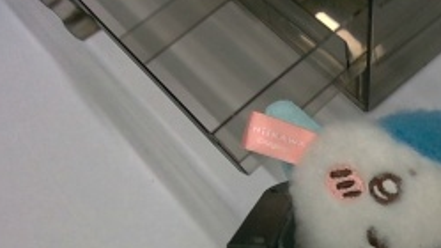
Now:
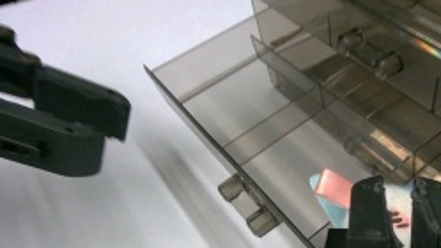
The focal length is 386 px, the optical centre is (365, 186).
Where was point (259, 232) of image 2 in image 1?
[78, 35]
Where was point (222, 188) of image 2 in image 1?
out of view
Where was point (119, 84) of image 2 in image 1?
out of view
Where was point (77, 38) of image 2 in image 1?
out of view
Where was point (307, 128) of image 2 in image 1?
out of view
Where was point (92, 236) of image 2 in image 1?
out of view
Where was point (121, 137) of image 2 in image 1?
out of view
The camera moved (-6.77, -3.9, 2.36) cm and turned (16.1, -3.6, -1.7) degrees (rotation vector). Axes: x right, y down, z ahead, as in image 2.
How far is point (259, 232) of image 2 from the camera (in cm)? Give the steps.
Match in image 1: (78, 35)
Lens distortion: small
With the camera's turn undone = (78, 35) rotated by (-16.1, 3.6, 1.7) degrees = (134, 147)
Shift in x = 134 − 259 = -125 px
Pixels from centre = 134 − 365 = -231 px
Depth = (focal length × move right − pixels from centre × move ahead) ÷ shift = (386 × (-6.77) − (-231) × 2.36) ÷ (-125) = (-2613.22 − (-545.16)) ÷ (-125) = -2068.06 ÷ (-125) = 16.5 cm
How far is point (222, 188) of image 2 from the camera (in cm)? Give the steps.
Match in image 1: out of view, so can't triangulate
Depth by eye ≈ 17.6 cm
